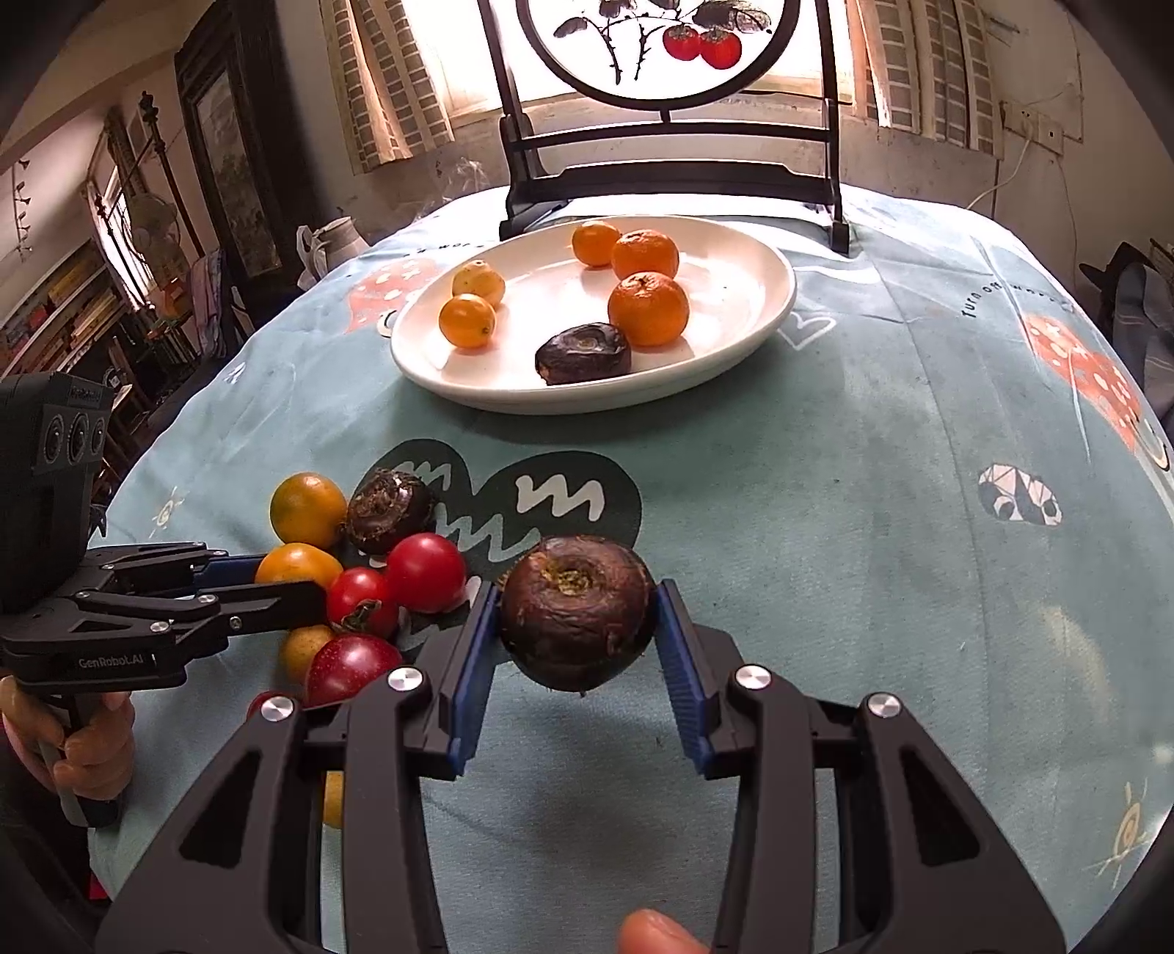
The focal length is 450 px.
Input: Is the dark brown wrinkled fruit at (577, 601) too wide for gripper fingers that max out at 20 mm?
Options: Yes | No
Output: Yes
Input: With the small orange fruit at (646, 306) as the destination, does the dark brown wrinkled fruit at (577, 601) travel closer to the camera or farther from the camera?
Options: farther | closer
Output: farther
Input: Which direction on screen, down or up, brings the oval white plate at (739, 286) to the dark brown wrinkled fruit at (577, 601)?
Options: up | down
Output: down
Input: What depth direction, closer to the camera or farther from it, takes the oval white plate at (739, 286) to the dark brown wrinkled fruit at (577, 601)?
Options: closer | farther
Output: closer
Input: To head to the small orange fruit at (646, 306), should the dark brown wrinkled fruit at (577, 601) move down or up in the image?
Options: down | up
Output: up
